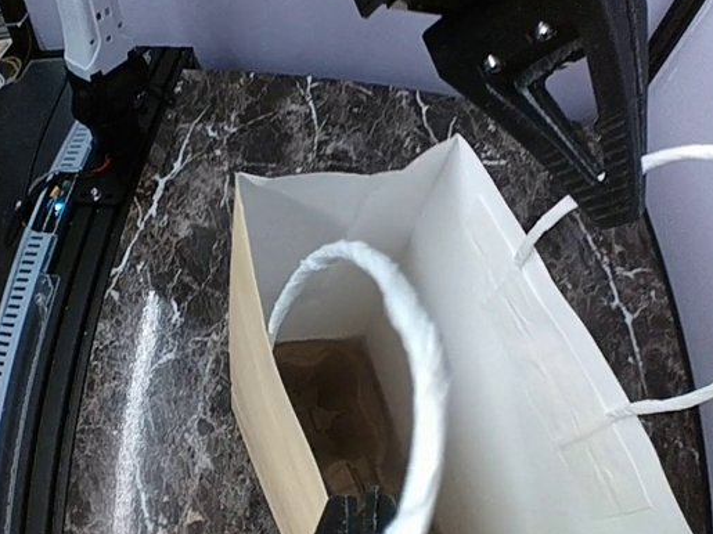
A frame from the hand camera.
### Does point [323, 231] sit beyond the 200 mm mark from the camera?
yes

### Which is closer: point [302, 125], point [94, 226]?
point [94, 226]

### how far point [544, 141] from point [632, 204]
approx. 34 mm

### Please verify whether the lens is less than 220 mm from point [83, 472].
no

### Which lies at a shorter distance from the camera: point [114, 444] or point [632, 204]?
point [632, 204]

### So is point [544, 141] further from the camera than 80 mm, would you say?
yes

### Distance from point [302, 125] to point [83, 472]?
approx. 484 mm

